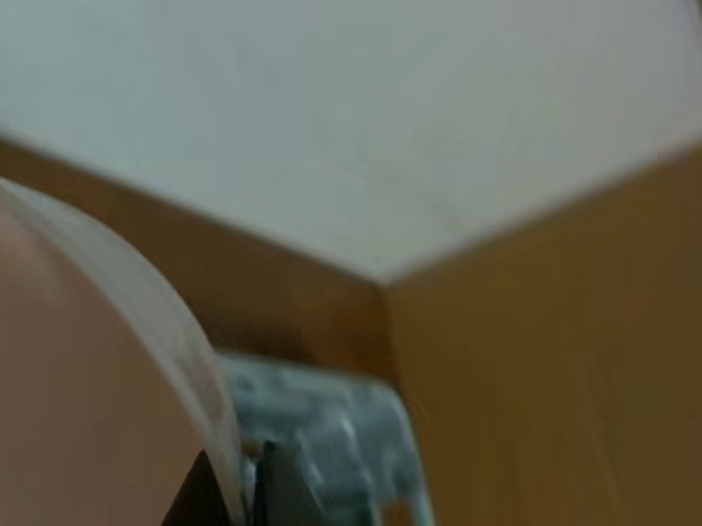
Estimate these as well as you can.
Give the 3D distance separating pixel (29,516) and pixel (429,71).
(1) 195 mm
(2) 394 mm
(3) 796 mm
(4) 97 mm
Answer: 2
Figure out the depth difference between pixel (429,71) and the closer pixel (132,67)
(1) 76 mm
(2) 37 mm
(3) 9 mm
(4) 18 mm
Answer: 1
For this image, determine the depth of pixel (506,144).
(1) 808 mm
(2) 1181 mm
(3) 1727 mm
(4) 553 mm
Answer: 4
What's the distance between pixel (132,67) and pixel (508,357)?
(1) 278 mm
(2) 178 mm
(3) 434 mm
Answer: 3
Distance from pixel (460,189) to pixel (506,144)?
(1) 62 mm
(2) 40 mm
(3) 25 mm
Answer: 1
